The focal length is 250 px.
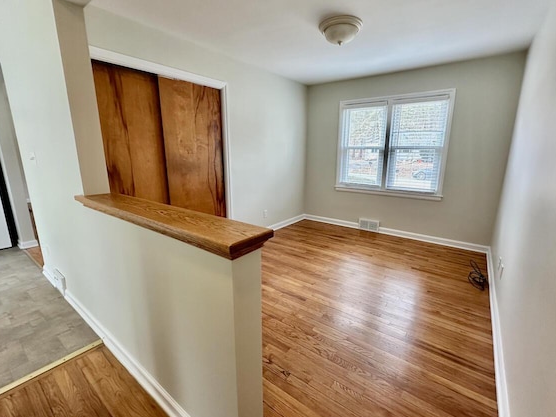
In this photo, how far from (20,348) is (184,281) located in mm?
1687

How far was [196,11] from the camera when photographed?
2.07 meters

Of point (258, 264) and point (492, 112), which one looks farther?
point (492, 112)

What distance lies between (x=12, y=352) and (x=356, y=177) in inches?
161

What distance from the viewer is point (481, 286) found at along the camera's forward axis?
2.38 meters

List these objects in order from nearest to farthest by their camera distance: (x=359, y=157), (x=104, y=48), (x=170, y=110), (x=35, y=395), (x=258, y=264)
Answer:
1. (x=258, y=264)
2. (x=35, y=395)
3. (x=104, y=48)
4. (x=170, y=110)
5. (x=359, y=157)

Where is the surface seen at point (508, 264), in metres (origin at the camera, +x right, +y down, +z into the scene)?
(1.70, 0.41, 1.78)

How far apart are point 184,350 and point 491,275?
2.93 m

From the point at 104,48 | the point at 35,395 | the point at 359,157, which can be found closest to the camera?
the point at 35,395

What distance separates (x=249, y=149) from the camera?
3.56 metres

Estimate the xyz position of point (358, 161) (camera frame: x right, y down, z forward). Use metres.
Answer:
(1.32, -0.76, 4.04)

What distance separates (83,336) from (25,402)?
0.48 m

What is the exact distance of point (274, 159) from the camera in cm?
401

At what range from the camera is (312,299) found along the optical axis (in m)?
2.25

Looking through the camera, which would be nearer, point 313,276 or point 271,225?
point 313,276

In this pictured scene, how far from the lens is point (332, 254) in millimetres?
3211

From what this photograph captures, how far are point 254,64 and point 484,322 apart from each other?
3668 millimetres

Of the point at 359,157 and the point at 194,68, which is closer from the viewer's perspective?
the point at 194,68

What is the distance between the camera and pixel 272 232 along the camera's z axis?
2.90 feet

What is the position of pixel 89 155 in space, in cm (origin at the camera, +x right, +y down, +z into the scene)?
(-116, -33, 164)

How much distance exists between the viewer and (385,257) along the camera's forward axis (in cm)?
308

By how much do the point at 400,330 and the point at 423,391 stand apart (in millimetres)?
498

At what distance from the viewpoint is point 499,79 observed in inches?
110
